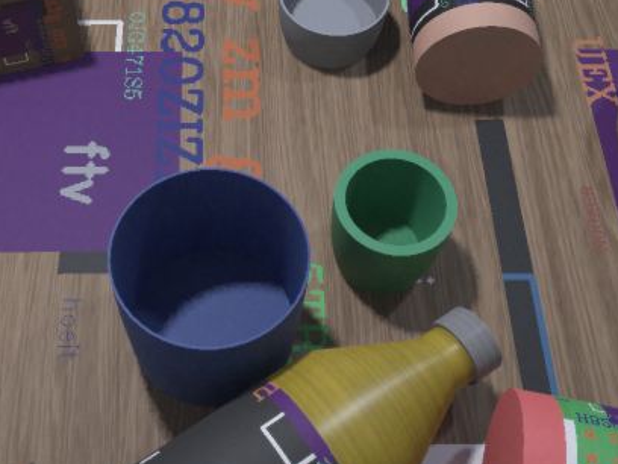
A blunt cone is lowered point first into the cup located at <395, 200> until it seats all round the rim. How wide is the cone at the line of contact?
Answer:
about 4.4 cm
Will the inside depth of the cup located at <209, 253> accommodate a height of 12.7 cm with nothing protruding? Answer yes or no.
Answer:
no
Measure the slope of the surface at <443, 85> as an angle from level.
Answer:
about 90 degrees
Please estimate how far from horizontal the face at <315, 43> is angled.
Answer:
about 86 degrees
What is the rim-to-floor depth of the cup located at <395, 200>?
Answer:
about 4.5 cm
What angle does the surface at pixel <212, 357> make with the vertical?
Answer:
about 0 degrees
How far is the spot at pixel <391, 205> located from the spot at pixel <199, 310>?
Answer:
about 10.6 cm
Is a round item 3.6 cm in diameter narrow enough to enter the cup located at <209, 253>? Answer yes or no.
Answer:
yes
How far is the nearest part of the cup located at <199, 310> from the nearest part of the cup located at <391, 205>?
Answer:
about 2.3 cm
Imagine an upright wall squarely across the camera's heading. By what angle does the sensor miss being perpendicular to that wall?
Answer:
about 29 degrees
